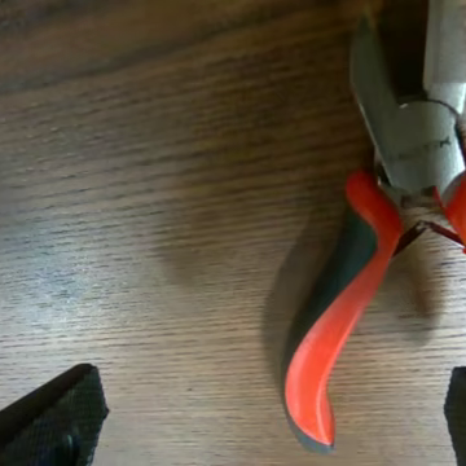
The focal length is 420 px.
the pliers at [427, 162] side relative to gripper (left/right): Right
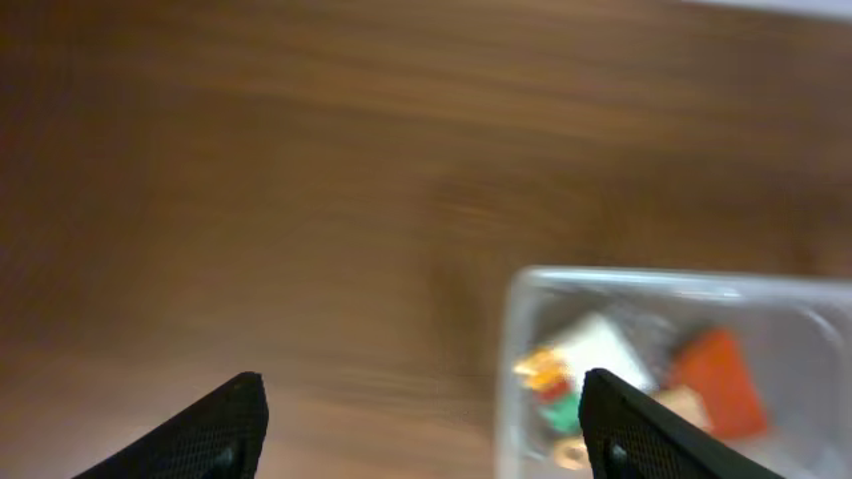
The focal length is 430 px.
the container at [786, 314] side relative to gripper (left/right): Right
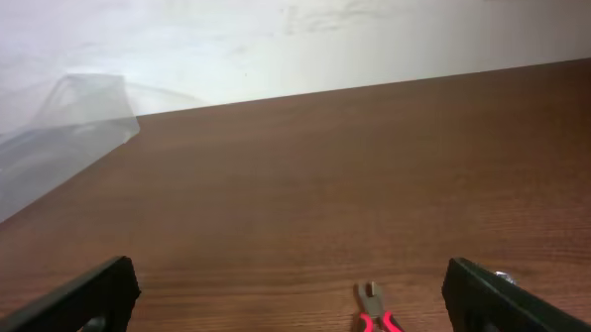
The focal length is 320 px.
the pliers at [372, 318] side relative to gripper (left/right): Right
